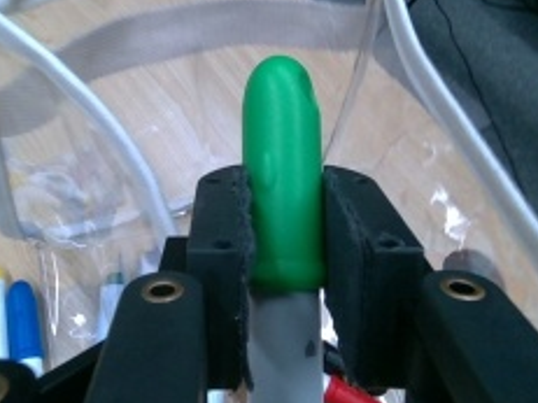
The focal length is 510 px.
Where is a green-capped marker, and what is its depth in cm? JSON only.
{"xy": [280, 117], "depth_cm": 11.5}
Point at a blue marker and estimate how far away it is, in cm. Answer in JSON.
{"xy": [22, 299], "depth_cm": 28.9}
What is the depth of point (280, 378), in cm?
9.6
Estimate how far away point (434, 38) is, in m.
1.510
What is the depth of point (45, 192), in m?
0.338
